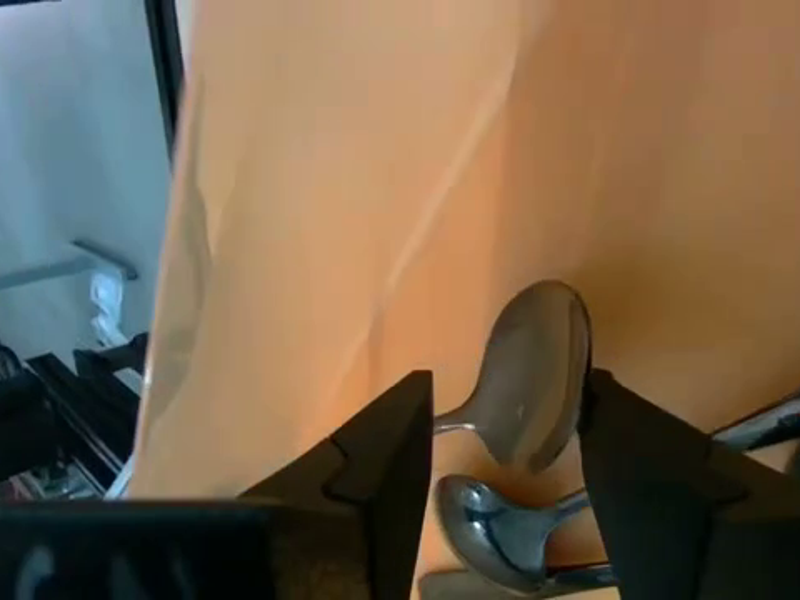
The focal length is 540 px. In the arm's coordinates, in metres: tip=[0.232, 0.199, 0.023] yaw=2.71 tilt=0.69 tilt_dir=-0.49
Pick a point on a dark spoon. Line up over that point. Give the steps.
Dark spoon: pixel (535, 374)
Where the gripper would land: (528, 381)
Offset right in the image ≈ 0.001 m
Offset up in the image ≈ 0.002 m
Image right, in the arm's axes = (cos(yaw), sin(yaw)) = (cos(2.71), sin(2.71)) = (-0.908, 0.418)
Image up, in the arm's axes = (-sin(yaw), cos(yaw)) = (-0.418, -0.908)
Move = offset right × image right + offset up × image up = 0.001 × (-0.908, 0.418) + 0.002 × (-0.418, -0.908) = (-0.002, -0.001) m
Target = tip + move = (0.232, 0.199) + (-0.002, -0.001) = (0.230, 0.198) m
Distance to move = √((-0.002)² + (-0.001)²) = 0.002 m
Lined up already (within 0.02 m)? 0.002 < 0.02, so yes
